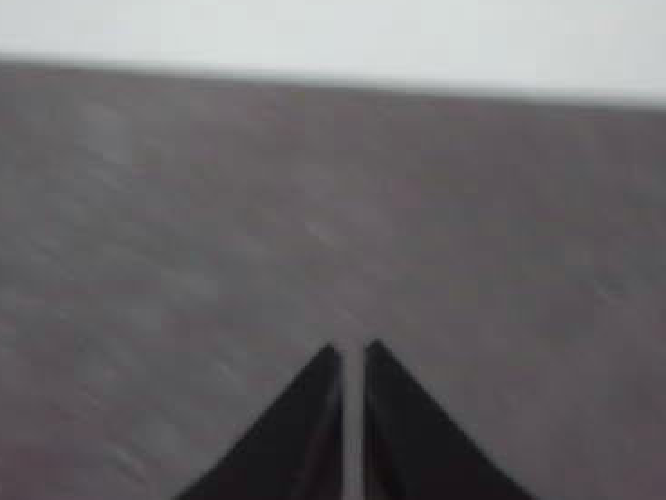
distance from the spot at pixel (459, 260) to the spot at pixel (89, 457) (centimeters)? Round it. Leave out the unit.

24

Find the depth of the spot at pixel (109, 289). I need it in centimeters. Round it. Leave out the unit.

45

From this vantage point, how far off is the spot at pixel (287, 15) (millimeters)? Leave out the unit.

694

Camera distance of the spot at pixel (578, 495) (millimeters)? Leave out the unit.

339

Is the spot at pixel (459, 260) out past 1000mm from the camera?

No.

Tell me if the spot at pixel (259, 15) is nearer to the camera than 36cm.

No.

